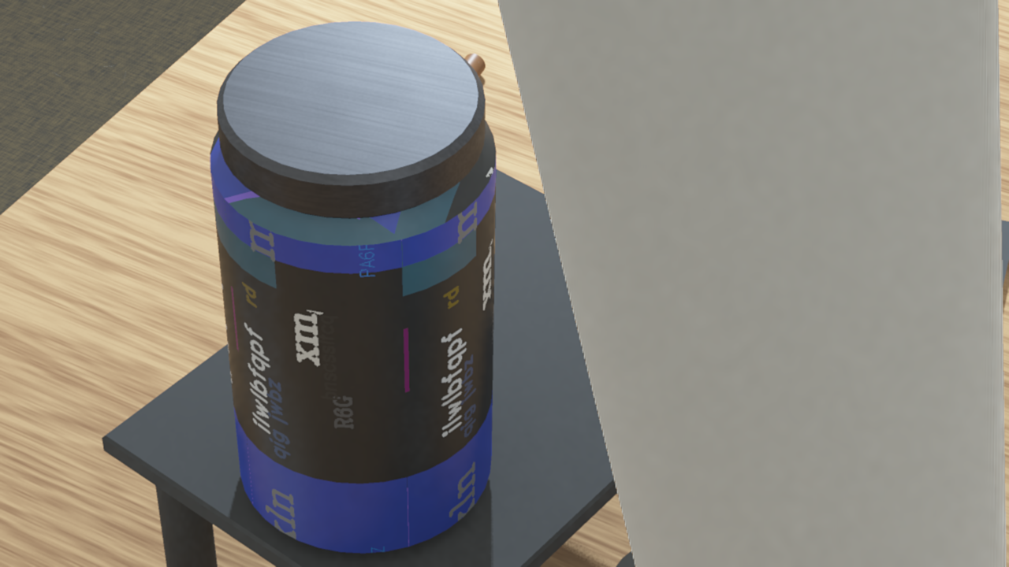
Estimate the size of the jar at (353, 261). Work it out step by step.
True size ≈ 16.1 cm
Opposite edges: (353, 21), (353, 552)
Apparent size = 552 - 21 = 531 px
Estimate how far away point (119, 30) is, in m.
2.488
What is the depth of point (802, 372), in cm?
37.0
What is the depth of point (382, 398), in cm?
60.6
